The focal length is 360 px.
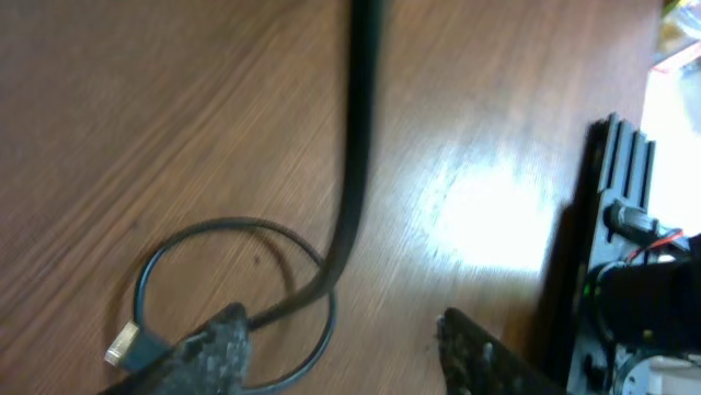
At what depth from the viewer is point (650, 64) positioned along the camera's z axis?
44.7 cm

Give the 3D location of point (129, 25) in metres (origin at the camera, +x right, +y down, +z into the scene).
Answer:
(-0.172, -0.133, 0.273)

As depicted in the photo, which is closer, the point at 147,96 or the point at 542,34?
the point at 147,96

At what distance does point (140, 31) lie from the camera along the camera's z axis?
274 mm

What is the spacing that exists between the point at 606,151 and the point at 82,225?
1.467ft

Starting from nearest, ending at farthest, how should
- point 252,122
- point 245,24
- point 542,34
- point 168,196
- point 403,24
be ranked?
point 168,196, point 252,122, point 245,24, point 403,24, point 542,34

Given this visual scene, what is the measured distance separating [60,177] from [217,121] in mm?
106

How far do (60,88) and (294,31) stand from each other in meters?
0.180

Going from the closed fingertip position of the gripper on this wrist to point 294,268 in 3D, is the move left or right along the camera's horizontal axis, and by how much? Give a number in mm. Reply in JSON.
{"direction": "left", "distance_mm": 40}

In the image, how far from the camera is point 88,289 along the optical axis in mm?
216

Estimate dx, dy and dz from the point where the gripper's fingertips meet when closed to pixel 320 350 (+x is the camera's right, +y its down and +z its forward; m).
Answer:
(-0.020, 0.070, 0.146)

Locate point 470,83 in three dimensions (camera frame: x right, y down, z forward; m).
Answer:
(0.118, -0.113, 0.351)

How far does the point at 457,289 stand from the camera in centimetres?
28.3

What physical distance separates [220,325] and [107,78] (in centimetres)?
26.0

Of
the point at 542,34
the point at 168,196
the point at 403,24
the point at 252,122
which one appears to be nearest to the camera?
the point at 168,196

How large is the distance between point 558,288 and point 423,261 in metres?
0.131

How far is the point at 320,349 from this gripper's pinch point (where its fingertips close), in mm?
163

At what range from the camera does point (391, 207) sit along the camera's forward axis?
0.288m

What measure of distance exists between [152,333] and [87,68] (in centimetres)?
19.3

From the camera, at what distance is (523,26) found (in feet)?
1.308

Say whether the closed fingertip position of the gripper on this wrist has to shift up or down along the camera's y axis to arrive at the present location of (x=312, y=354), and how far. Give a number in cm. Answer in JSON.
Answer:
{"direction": "down", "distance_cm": 7.2}

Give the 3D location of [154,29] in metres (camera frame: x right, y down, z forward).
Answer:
(-0.155, -0.133, 0.277)

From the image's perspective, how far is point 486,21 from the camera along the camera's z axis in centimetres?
38.5

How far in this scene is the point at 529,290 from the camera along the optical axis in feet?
0.990

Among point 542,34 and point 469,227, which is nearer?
point 469,227

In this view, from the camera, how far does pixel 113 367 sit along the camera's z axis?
20.8 centimetres

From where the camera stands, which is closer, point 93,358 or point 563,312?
point 93,358
